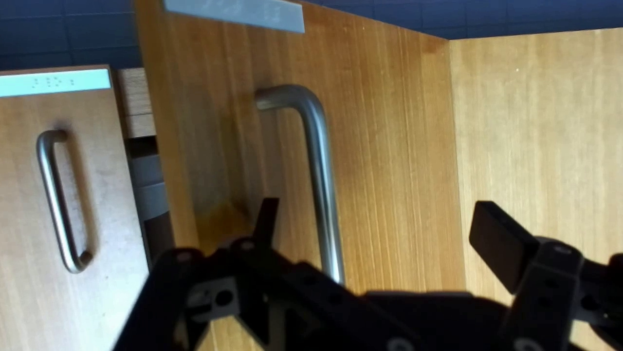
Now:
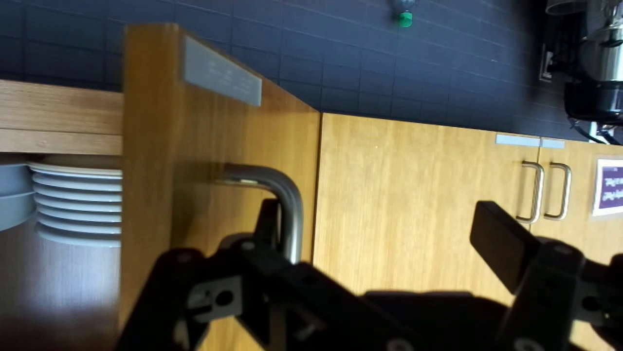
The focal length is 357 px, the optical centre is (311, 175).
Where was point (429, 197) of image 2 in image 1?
[591, 120]
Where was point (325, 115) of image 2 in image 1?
[451, 42]
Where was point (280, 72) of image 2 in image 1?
hidden
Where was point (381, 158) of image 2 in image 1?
[525, 82]
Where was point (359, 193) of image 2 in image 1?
[504, 127]
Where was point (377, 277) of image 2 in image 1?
[538, 222]
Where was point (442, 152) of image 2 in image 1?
[602, 63]
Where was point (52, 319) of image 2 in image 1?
hidden
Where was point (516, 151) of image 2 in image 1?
out of view
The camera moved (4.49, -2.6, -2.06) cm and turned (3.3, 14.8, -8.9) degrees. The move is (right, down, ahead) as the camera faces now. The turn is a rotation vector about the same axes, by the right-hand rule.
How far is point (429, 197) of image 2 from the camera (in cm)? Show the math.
In image 1: (591, 120)
Lens distortion: small
With the camera's turn undone = (591, 120) rotated by (-3.3, -14.8, 8.9) degrees = (467, 178)
Shift in x = 467 − 429 = 38 px
Pixels from centre = 467 − 311 = 156 px
Depth = (focal length × move right − pixels from centre × move ahead) / shift = (357 × 4.49 − 156 × (-2.06)) / 38 = (1602.93 − (-321.36)) / 38 = 1924.29 / 38 = 50.6 cm
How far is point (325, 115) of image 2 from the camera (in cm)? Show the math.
In image 1: (451, 42)
Lens distortion: small
With the camera's turn undone = (451, 42) rotated by (-3.3, -14.8, 8.9) degrees = (367, 87)
Shift in x = 367 − 325 = 42 px
Pixels from centre = 367 − 311 = 56 px
Depth = (focal length × move right − pixels from centre × move ahead) / shift = (357 × 4.49 − 56 × (-2.06)) / 42 = (1602.93 − (-115.36)) / 42 = 1718.29 / 42 = 40.9 cm
